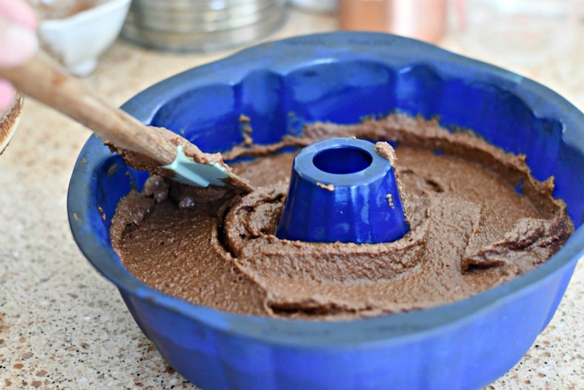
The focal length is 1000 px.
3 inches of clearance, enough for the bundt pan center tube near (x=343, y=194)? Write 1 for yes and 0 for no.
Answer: 1
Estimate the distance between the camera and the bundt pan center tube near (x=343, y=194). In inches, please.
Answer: Around 17.3 inches.
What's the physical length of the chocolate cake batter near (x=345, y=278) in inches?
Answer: That's around 8.2 inches.
